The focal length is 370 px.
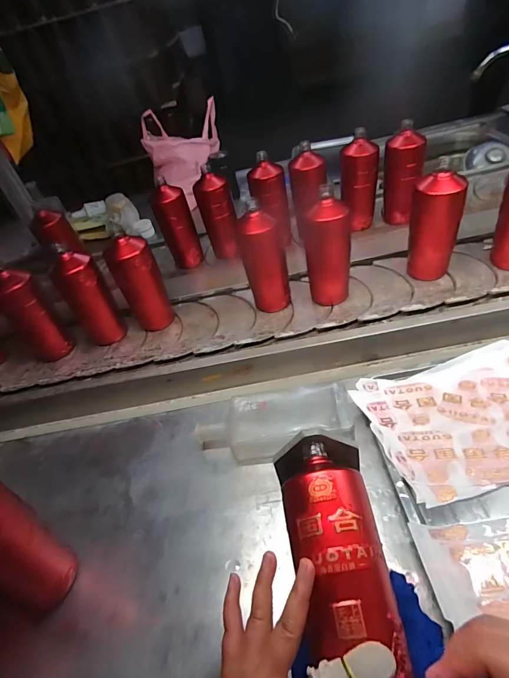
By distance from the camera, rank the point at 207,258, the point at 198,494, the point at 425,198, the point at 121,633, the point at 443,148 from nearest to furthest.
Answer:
the point at 121,633 < the point at 198,494 < the point at 425,198 < the point at 207,258 < the point at 443,148

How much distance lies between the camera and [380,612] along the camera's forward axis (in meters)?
0.294

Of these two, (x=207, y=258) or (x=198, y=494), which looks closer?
(x=198, y=494)

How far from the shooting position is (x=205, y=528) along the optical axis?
0.479 metres

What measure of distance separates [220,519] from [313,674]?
0.779 feet

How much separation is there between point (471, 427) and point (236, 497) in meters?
0.332

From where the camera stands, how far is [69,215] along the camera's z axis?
1412 mm

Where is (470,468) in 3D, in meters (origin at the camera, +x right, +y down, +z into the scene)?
(0.269, 0.162, 0.465)

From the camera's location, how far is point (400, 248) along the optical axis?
0.798 metres

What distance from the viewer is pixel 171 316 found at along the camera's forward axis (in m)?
0.804

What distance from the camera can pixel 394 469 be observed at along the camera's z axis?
1.540ft

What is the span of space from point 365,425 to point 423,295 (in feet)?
0.983

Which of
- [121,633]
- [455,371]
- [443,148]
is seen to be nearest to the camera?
[121,633]

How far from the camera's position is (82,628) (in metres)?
0.420

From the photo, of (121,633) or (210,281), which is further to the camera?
(210,281)

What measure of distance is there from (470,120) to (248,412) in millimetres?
1465

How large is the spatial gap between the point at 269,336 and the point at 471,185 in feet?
2.452

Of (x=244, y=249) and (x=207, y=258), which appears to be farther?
(x=207, y=258)

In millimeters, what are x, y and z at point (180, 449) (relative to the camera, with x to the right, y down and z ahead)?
(-114, 172, 577)

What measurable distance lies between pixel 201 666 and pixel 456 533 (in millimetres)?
303

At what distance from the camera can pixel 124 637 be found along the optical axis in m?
0.409

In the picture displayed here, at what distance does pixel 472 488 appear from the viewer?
1.475 ft

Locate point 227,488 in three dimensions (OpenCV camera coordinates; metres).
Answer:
(-0.038, 0.205, 0.511)
